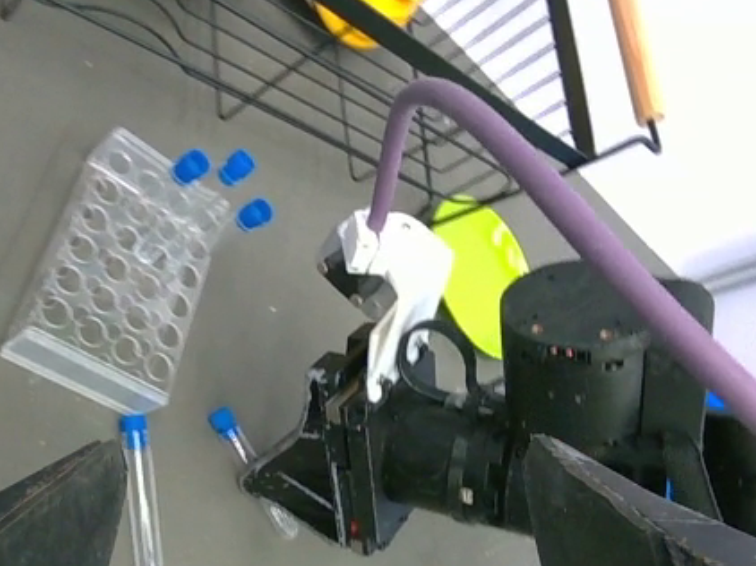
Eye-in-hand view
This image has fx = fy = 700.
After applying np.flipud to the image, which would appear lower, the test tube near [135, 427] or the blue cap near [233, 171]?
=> The blue cap
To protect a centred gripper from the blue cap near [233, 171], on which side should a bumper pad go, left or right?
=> Left
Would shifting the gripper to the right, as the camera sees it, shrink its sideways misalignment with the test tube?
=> No
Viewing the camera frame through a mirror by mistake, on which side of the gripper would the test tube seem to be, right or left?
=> Right
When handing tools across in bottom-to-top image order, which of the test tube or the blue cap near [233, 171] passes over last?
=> The blue cap
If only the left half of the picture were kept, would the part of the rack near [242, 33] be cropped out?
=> No
